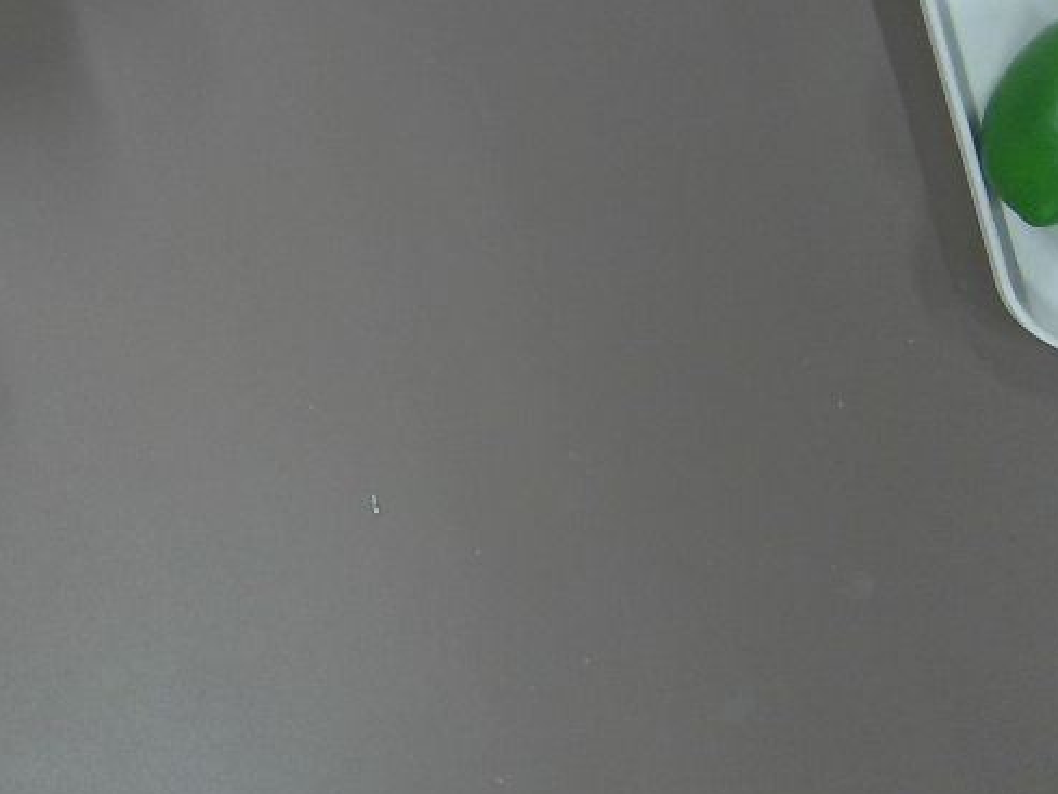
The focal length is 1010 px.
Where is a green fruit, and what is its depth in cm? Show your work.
Pixel: (1037, 120)
Edges: (1024, 48), (1024, 221)
Size in pixels = 221 - 48 = 173 px
Physical size ≈ 5.6 cm
Distance from the camera = focal length · physical size / size in pixels = 1010 · 5.6 / 173 = 32.7 cm
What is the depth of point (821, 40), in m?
0.354
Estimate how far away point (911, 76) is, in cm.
35.2
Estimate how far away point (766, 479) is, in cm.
36.5
